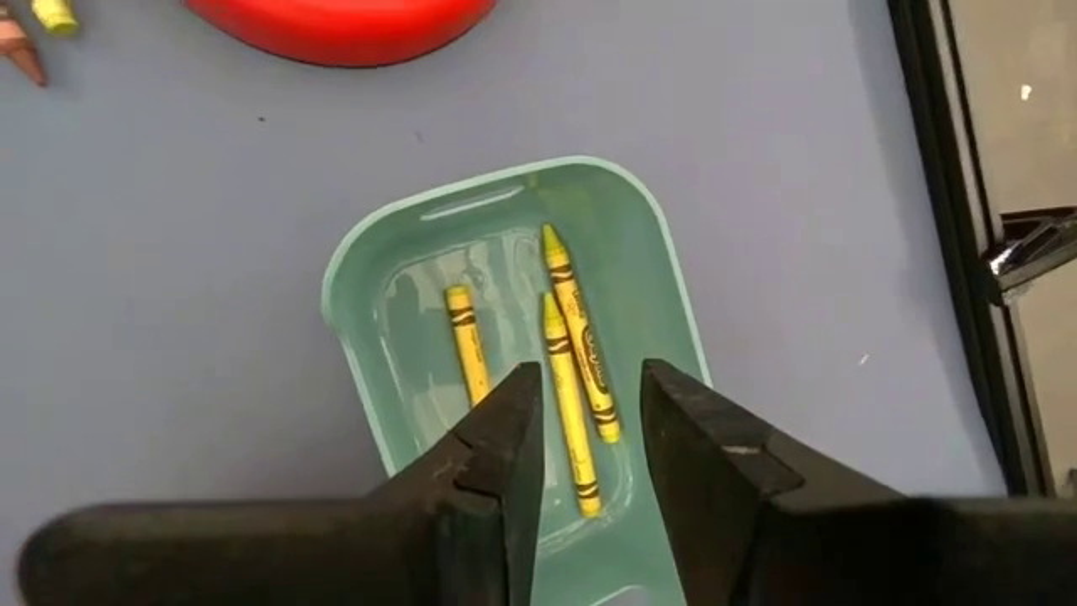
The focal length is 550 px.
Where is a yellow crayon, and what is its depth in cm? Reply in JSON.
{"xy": [562, 276], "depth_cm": 21.1}
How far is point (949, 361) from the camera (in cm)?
28.5
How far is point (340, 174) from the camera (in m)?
0.196
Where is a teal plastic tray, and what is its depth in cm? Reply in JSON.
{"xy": [455, 236], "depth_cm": 20.3}
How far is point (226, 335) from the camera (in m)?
0.186
